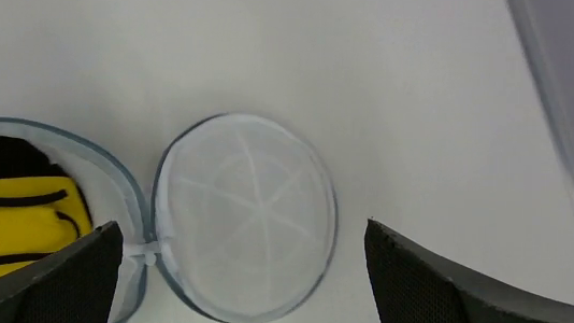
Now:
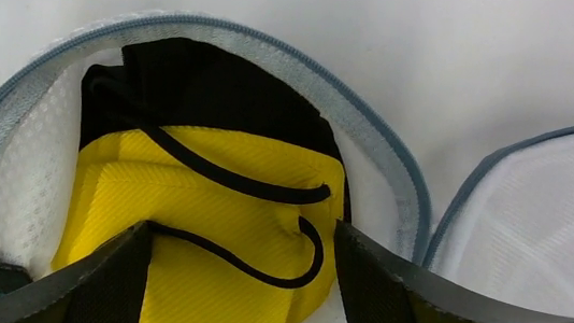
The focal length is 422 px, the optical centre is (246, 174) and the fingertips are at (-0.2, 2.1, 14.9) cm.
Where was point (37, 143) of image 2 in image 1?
out of view
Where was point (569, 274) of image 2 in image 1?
[228, 188]
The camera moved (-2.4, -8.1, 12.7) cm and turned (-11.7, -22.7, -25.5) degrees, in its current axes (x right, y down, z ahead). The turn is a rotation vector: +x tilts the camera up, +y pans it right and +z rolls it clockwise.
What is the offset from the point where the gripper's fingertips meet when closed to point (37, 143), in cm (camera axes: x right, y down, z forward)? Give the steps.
In image 1: out of view, so can't triangulate
Depth by eye ≈ 13.5 cm
Right of the camera = (x - centre x) · depth / focal length = (37 - 246) · 13.5 / 422 = -6.7 cm
Down from the camera = (y - centre y) · depth / focal length = (143 - 174) · 13.5 / 422 = -1.0 cm
Offset = (right, down, depth) - fingertips = (-6.7, -1.0, 13.5) - (-0.2, 2.1, 14.9) = (-6.5, -3.1, -1.4) cm
Would the fingertips close on that exact spot? no
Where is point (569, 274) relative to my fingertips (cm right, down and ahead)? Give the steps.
In image 1: (228, 188)
Lens distortion: small
With the camera's turn undone = (228, 188) rotated by (11.7, 22.7, 25.5) degrees = (413, 130)
Disparity in x = 413 - 569 = -156 px
Pixels from centre = 413 - 246 = 167 px
Depth = (focal length · move right - pixels from centre · move ahead) / disparity = (422 · (-2.4) - 167 · 12.7) / (-156) = (-1012.8 - 2120.9) / (-156) = -3133.7 / (-156) = 20.1 cm
Right of the camera ≈ 15.6 cm
Down from the camera ≈ 4.8 cm
Offset = (right, down, depth) - fingertips = (15.6, 4.8, 20.1) - (-0.2, 2.1, 14.9) = (15.8, 2.7, 5.2) cm
Would the fingertips close on that exact spot? no
